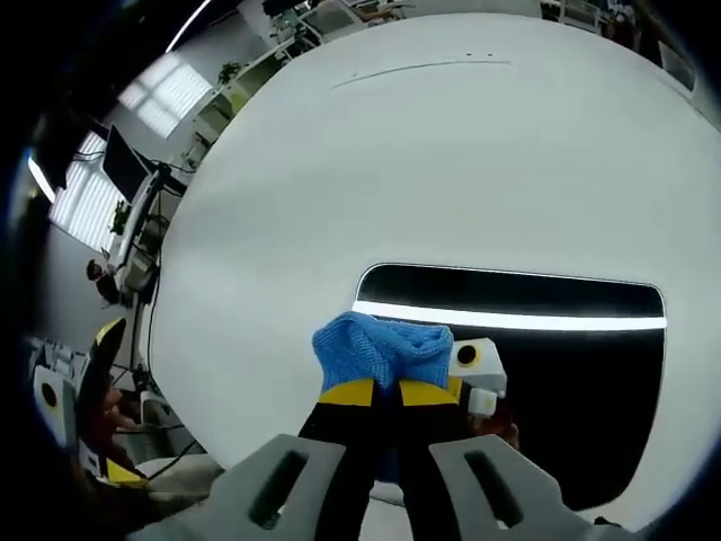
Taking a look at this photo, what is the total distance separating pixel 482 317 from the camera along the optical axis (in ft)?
0.40

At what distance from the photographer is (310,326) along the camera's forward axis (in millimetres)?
167

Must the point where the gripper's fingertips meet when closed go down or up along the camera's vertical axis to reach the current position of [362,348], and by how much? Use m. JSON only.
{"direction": "up", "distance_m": 0.020}

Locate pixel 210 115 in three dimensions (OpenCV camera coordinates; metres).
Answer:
(-2.970, -2.880, 2.772)

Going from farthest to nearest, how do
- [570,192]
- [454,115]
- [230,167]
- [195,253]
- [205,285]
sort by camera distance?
[230,167], [195,253], [205,285], [454,115], [570,192]

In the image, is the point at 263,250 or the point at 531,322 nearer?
the point at 531,322

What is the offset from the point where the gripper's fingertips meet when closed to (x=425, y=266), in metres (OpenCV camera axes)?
(0.021, -0.060, 0.019)

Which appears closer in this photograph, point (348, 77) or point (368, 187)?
point (368, 187)

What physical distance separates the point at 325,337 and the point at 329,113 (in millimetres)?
300

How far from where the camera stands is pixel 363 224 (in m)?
0.18

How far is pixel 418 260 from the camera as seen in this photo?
15.3 cm

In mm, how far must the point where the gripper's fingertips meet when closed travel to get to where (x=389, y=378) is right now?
29

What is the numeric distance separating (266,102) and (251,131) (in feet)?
0.52

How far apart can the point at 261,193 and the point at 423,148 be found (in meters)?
0.19

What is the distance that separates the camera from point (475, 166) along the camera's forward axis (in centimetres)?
16.1

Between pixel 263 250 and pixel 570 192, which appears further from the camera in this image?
pixel 263 250

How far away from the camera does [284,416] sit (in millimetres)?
150

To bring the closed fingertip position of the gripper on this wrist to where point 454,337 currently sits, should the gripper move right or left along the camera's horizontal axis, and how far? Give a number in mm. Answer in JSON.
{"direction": "right", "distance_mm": 34}

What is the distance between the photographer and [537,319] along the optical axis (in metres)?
0.11

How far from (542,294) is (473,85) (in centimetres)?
25.5

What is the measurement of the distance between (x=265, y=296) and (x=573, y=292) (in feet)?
0.77

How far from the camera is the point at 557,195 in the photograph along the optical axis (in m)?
0.13

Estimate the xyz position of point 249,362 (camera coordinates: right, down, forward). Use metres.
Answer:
(-0.110, 0.078, 0.179)

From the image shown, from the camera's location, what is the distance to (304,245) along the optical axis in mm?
196

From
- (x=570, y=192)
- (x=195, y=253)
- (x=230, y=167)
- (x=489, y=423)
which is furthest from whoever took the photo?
(x=230, y=167)

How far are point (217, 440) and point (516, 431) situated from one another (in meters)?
0.27

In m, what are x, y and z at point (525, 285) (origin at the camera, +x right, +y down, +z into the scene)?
(0.089, 0.007, 0.118)
